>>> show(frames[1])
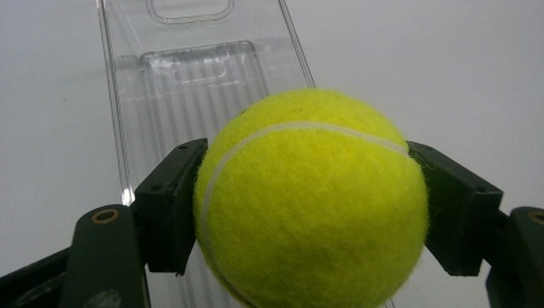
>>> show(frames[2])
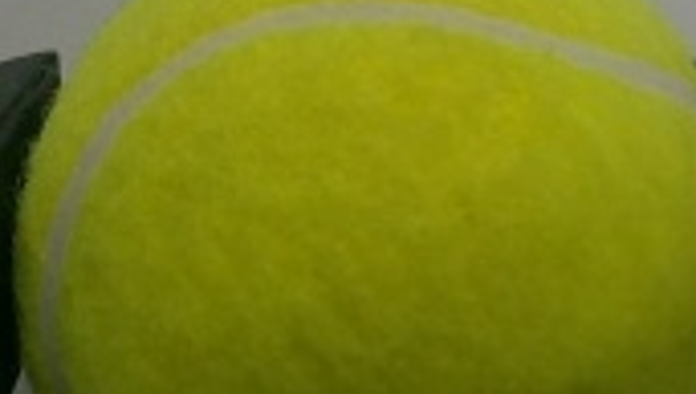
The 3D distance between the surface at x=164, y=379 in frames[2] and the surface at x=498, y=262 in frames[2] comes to two centimetres.
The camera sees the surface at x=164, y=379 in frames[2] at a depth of six centimetres.
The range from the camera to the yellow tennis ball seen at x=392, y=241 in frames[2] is six centimetres.
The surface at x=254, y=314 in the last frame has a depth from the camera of six centimetres.
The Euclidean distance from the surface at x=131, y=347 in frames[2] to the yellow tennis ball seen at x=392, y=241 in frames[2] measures two centimetres.
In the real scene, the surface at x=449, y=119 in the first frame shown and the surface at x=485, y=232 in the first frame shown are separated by twenty-two centimetres, point to point.
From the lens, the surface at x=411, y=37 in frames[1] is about twenty-seven centimetres away.
